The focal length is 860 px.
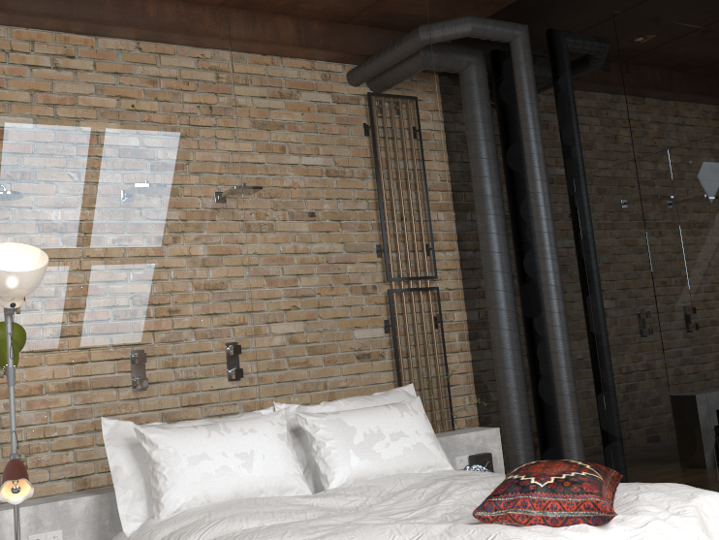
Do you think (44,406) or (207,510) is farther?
(44,406)

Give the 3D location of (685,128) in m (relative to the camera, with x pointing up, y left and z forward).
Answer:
(0.81, -1.87, 4.94)

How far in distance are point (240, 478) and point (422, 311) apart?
5.90ft

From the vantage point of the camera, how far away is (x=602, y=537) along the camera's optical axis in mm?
2644

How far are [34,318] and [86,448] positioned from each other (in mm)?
646

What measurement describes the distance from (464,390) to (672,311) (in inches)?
51.1

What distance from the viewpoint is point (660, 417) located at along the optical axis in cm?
517

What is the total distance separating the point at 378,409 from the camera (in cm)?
428

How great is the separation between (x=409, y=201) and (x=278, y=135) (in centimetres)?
92

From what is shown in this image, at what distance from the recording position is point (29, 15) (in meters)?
4.10

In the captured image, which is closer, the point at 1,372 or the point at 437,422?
the point at 1,372

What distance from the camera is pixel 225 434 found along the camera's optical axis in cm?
378

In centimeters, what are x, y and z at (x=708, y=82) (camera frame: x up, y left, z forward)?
(105, -195, 480)

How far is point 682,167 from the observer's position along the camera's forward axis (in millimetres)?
4966

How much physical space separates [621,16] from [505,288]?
193 centimetres

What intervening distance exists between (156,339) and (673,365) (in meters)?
2.96

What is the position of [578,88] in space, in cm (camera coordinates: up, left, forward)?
(118, -143, 560)

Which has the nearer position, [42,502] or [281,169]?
[42,502]

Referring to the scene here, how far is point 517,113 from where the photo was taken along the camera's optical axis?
20.0 feet

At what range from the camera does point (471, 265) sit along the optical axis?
259 inches

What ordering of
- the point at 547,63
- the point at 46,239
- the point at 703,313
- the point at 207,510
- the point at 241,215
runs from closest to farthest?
the point at 207,510 → the point at 46,239 → the point at 241,215 → the point at 703,313 → the point at 547,63

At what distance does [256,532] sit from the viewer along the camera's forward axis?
3054 mm

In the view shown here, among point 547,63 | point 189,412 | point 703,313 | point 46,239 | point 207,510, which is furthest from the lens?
point 547,63
